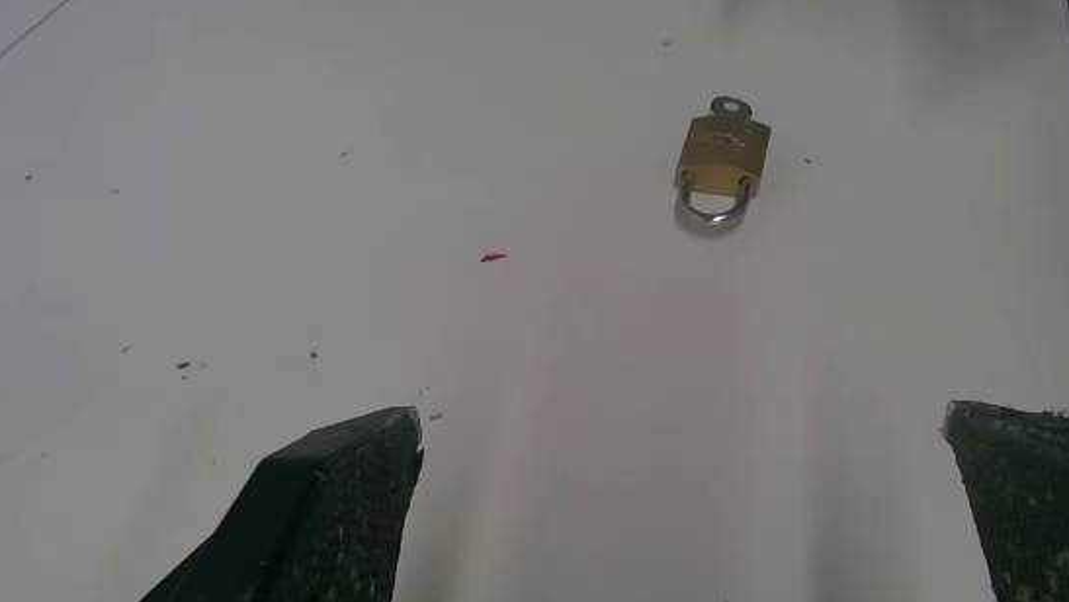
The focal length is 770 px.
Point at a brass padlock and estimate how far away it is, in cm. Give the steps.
Pixel: (726, 145)
Endpoints: (682, 149), (761, 173)
Size in the image = √((761 - 682)² + (173 - 149)²) = 83 px
Real size ≈ 2.2 cm
Depth = focal length × real size / size in the image = 770 × 2.2 / 83 = 20.4 cm
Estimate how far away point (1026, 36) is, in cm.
25.0
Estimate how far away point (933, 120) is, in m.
0.225
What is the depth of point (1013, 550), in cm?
8.6
